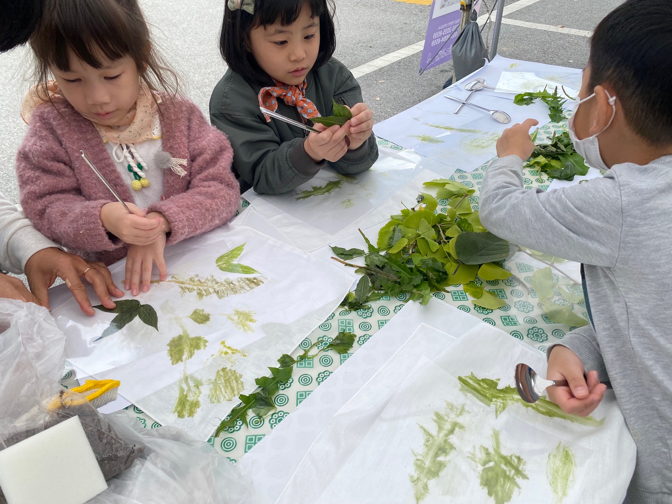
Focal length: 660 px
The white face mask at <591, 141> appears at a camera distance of 98cm.
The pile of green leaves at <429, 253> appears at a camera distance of 111cm.
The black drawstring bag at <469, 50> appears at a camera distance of 208cm.
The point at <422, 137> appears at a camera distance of 154cm.
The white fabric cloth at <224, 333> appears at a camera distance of 98cm.
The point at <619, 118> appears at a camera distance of 93cm.
